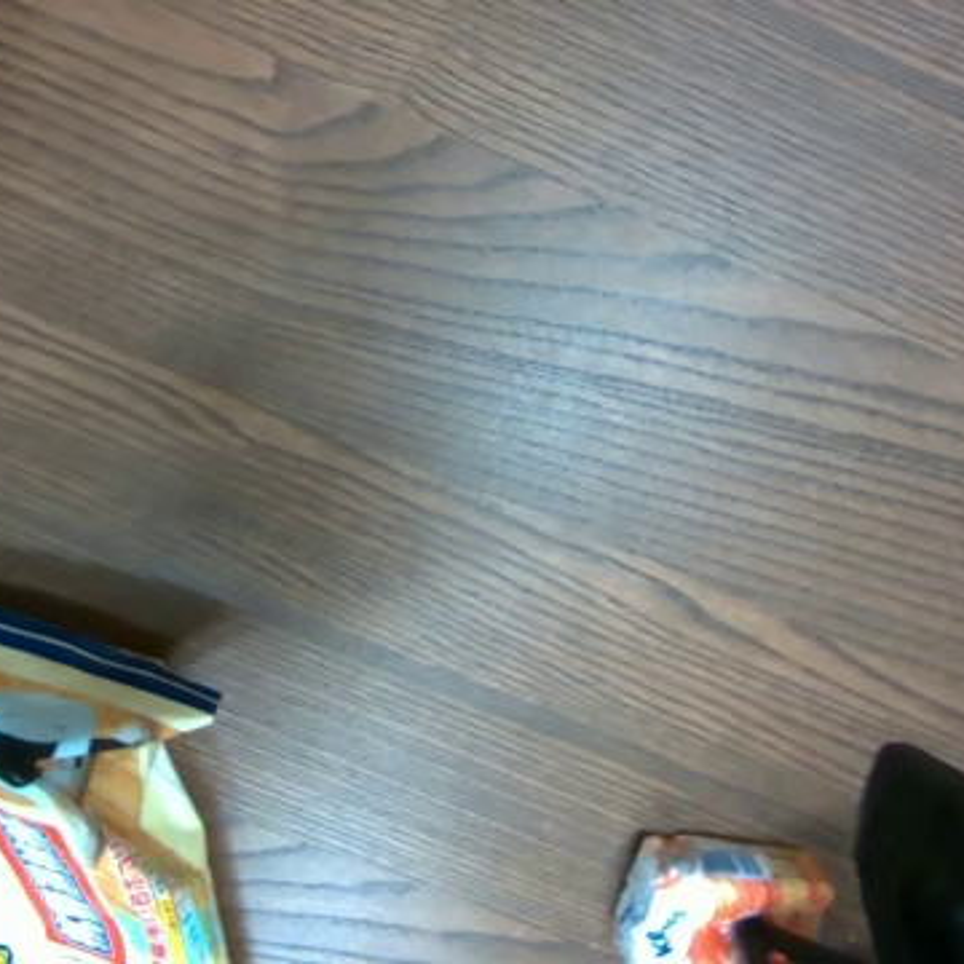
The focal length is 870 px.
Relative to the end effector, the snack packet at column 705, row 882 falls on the right.
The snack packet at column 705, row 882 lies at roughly 34.0 centimetres from the camera.
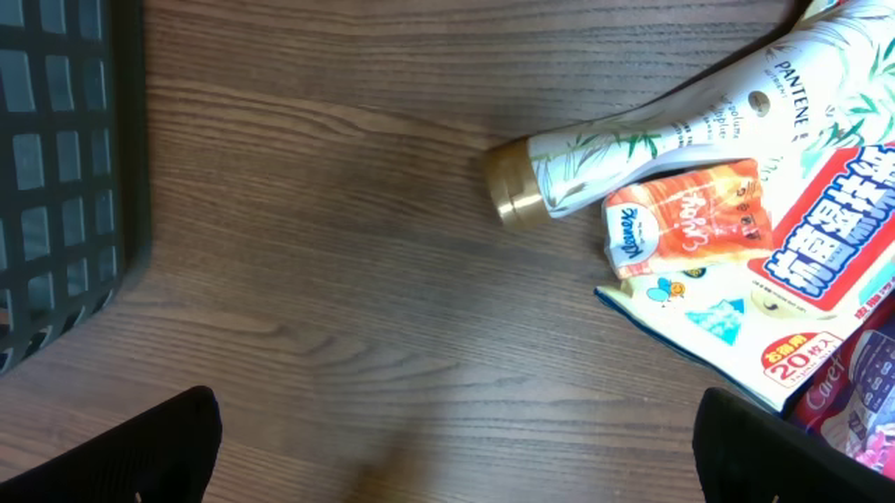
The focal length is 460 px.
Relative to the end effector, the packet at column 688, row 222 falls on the right.
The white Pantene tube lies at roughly 20.0 centimetres from the camera.
